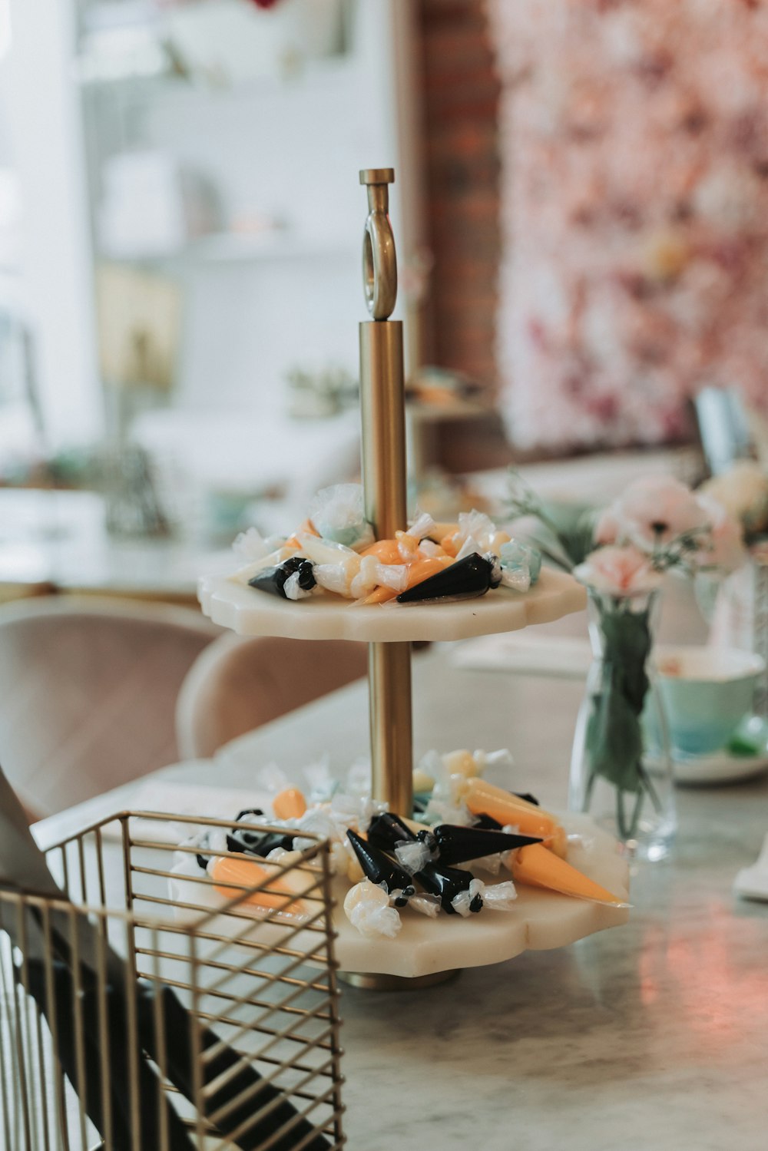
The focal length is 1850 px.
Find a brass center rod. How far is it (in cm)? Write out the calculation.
Position in the image: (385, 527)
Opposite edges: (382, 320), (395, 811)
Size in the image = √((395 - 382)² + (811 - 320)²) = 491 px
Real size ≈ 27.3 cm
Depth = focal length × real size / size in the image = 1850 × 27.3 / 491 = 102.9 cm
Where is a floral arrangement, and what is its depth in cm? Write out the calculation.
Position in the image: (627, 611)
Opposite edges: (617, 832), (641, 480)
Size in the image = √((641 - 617)² + (832 - 480)²) = 353 px
Real size ≈ 23.6 cm
Depth = focal length × real size / size in the image = 1850 × 23.6 / 353 = 123.7 cm
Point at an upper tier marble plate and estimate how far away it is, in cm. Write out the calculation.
Position in the image: (388, 617)
Opposite edges: (205, 613), (581, 606)
Size in the image = √((581 - 205)² + (613 - 606)²) = 376 px
Real size ≈ 19.4 cm
Depth = focal length × real size / size in the image = 1850 × 19.4 / 376 = 95.5 cm
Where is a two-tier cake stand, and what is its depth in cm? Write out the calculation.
Position in the image: (395, 663)
Opposite edges: (361, 174), (470, 962)
Size in the image = √((470 - 361)² + (962 - 174)²) = 796 px
Real size ≈ 42.6 cm
Depth = focal length × real size / size in the image = 1850 × 42.6 / 796 = 99.0 cm
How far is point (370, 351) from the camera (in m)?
1.012
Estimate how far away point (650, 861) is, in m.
1.214
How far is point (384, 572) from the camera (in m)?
0.970
